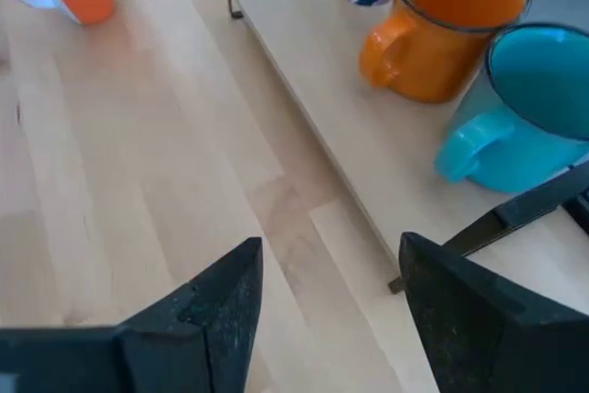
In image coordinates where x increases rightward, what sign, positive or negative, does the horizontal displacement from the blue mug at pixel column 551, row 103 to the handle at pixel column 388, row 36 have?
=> Negative.
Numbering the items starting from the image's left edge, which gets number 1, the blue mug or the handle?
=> The handle.
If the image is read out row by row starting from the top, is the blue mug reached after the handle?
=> Yes.
